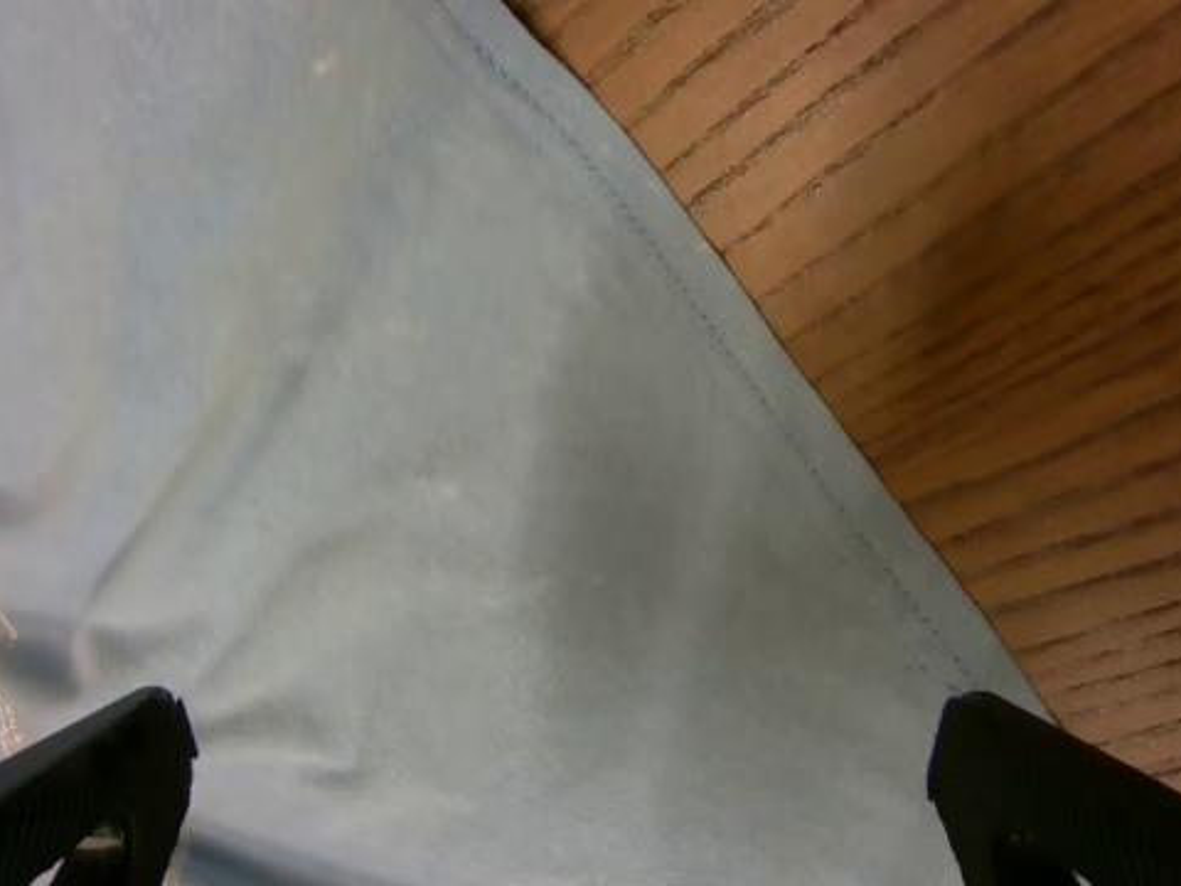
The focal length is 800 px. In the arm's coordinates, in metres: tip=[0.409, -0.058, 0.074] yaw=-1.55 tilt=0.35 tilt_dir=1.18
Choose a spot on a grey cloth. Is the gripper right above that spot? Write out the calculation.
Grey cloth: at (308, 422)
Going straight down, the gripper lands at: (686, 499)
Gap right in the picture ≈ -0.095 m
Gap up in the picture ≈ 0.008 m
Picture right, in the arm's axes = (cos(yaw), sin(yaw)) = (cos(-1.55), sin(-1.55)) = (0.021, -1.000)
Picture up, in the arm's axes = (-sin(yaw), cos(yaw)) = (1.000, 0.021)
Move = gap right · picture right + gap up · picture up = -0.095 · (0.021, -1.000) + 0.008 · (1.000, 0.021) = (0.006, 0.095) m
Goal = tip + move = (0.409, -0.058) + (0.006, 0.095) = (0.415, 0.037) m
Length of the move = √(0.006² + 0.095²) = 0.095 m
Lined up (within 0.02 m)? 0.095 ≥ 0.02, so no
